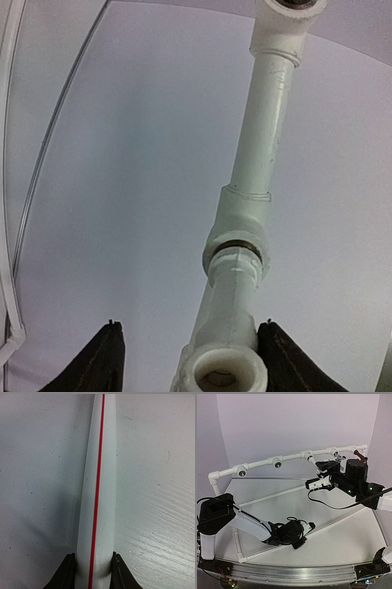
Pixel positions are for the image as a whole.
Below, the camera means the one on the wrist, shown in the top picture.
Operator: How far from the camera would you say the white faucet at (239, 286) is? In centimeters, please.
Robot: 11.6 centimeters.
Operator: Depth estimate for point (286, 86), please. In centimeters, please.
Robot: 15.3 centimeters.
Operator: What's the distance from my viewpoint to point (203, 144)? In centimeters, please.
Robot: 62.2 centimeters.
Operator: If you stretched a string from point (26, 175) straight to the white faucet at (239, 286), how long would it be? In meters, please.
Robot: 0.557 meters.
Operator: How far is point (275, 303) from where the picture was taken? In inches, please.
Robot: 22.3 inches.
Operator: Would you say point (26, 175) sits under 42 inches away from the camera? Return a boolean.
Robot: True
